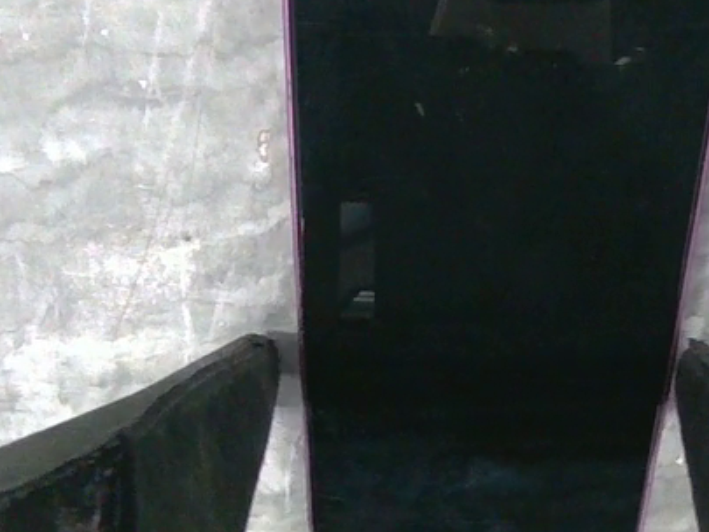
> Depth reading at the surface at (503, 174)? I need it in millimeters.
Roughly 129 millimeters.
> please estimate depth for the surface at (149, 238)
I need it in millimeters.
Roughly 154 millimeters.
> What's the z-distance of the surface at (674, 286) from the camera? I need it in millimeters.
Roughly 130 millimeters.
